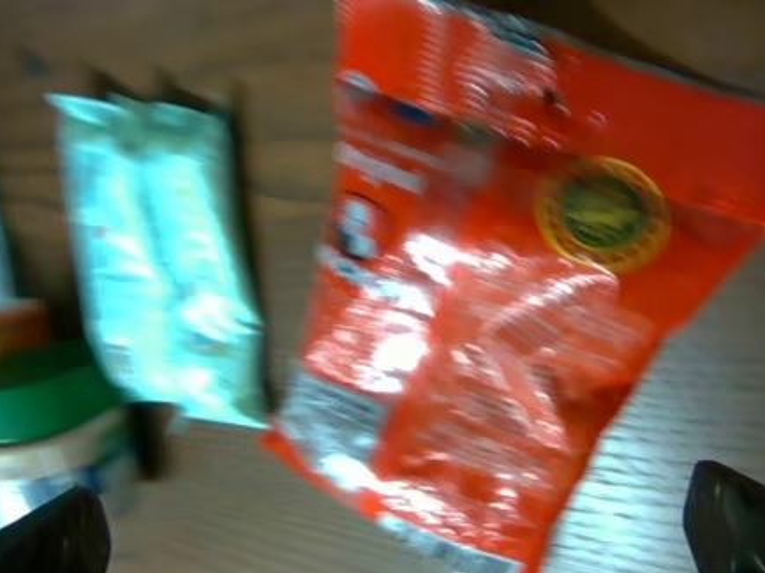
Per the end effector's camera, does it need to go up or down to point at the red snack bag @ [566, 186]? Answer: Up
Is the red snack bag located at the right of the gripper, in this picture? True or false? Answer: True
Looking at the image, is the packet @ [173, 325] situated on the gripper's left or right? Answer: Left
How far does the hand need to go straight ahead to be even with the red snack bag? Answer: 6.3 centimeters
how much further does the gripper need to advance to be level with the packet @ [173, 325] Answer: 12.6 centimeters
